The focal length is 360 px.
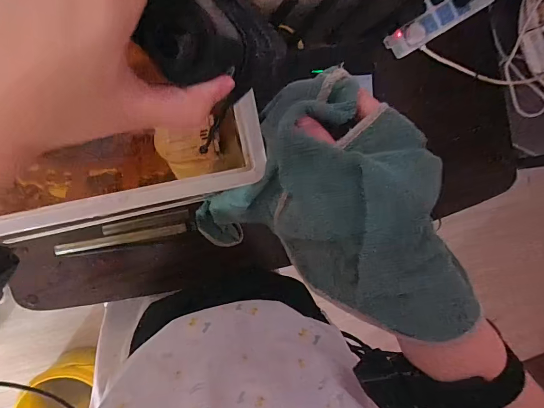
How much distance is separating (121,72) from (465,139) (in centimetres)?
84.5

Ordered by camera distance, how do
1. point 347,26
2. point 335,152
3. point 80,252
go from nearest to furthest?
1. point 335,152
2. point 80,252
3. point 347,26

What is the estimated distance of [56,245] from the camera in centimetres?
56.9

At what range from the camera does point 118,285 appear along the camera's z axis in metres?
0.606

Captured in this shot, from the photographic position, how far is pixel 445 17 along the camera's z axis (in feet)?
2.418

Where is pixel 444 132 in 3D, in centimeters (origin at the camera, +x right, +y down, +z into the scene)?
(37.1, -15.3, 85.3)

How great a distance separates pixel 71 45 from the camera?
13.6 cm

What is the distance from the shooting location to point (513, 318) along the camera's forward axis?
3.069 feet

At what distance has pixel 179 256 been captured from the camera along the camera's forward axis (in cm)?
62.9

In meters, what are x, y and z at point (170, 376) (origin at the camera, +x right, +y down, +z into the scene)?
(-0.086, 0.147, 0.290)

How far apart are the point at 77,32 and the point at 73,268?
21.76 inches

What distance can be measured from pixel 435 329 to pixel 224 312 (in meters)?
0.198

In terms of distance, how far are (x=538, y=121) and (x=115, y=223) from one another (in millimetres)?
942

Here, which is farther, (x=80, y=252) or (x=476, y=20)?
(x=476, y=20)

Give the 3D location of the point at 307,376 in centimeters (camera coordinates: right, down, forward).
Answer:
(2.9, 15.0, 31.1)

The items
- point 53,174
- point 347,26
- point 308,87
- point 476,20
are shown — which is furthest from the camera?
point 476,20

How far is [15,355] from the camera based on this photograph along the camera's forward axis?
106.0 centimetres

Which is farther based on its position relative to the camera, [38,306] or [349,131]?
[38,306]

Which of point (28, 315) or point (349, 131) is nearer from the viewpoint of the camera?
point (349, 131)

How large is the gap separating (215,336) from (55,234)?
38.7cm

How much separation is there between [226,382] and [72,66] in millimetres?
258

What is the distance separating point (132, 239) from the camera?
61.2cm

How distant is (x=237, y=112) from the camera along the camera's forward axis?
32.9cm
